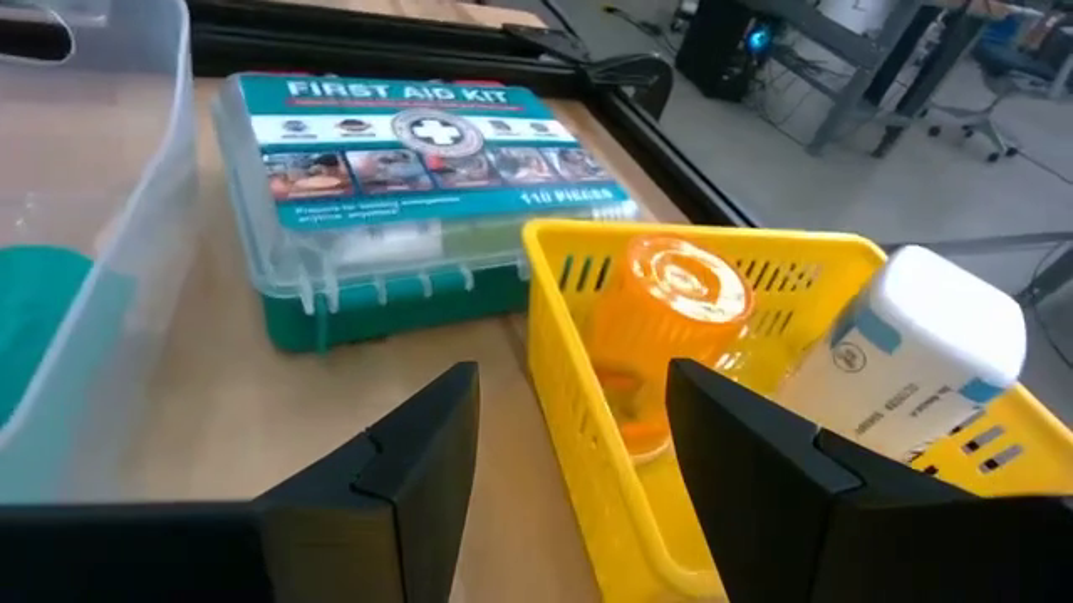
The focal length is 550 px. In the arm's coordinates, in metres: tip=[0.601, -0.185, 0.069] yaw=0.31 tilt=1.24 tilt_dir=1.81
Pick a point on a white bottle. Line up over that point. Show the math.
White bottle: at (917, 357)
Spot straight below the gripper: (517, 558)
Gap right in the picture ≈ 0.086 m
Gap up in the picture ≈ 0.022 m
Picture right, in the arm's axes = (cos(yaw), sin(yaw)) = (cos(0.31), sin(0.31)) = (0.952, 0.305)
Picture up, in the arm's axes = (-sin(yaw), cos(yaw)) = (-0.305, 0.952)
Move = gap right × picture right + gap up × picture up = 0.086 × (0.952, 0.305) + 0.022 × (-0.305, 0.952) = (0.075, 0.047) m
New position = tip + move = (0.601, -0.185) + (0.075, 0.047) = (0.676, -0.138) m
Distance to move = √(0.075² + 0.047²) = 0.089 m
Already lined up (within 0.02 m)? 0.089 ≥ 0.02, so no
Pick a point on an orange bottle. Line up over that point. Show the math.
Orange bottle: at (673, 310)
Spot straight below the gripper: (517, 558)
Gap right in the picture ≈ 0.028 m
Gap up in the picture ≈ 0.038 m
Picture right, in the arm's axes = (cos(yaw), sin(yaw)) = (cos(0.31), sin(0.31)) = (0.952, 0.305)
Picture up, in the arm's axes = (-sin(yaw), cos(yaw)) = (-0.305, 0.952)
Move = gap right × picture right + gap up × picture up = 0.028 × (0.952, 0.305) + 0.038 × (-0.305, 0.952) = (0.015, 0.045) m
New position = tip + move = (0.601, -0.185) + (0.015, 0.045) = (0.616, -0.140) m
Distance to move = √(0.015² + 0.045²) = 0.047 m
Already lined up (within 0.02 m)? 0.047 ≥ 0.02, so no
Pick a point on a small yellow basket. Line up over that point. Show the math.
Small yellow basket: at (807, 268)
Spot straight below the gripper: (517, 558)
Gap right in the picture ≈ 0.108 m
Gap up in the picture ≈ 0.106 m
Picture right, in the arm's axes = (cos(yaw), sin(yaw)) = (cos(0.31), sin(0.31)) = (0.952, 0.305)
Picture up, in the arm's axes = (-sin(yaw), cos(yaw)) = (-0.305, 0.952)
Move = gap right × picture right + gap up × picture up = 0.108 × (0.952, 0.305) + 0.106 × (-0.305, 0.952) = (0.070, 0.134) m
New position = tip + move = (0.601, -0.185) + (0.070, 0.134) = (0.671, -0.051) m
Distance to move = √(0.070² + 0.134²) = 0.151 m
Already lined up (within 0.02 m)? 0.151 ≥ 0.02, so no
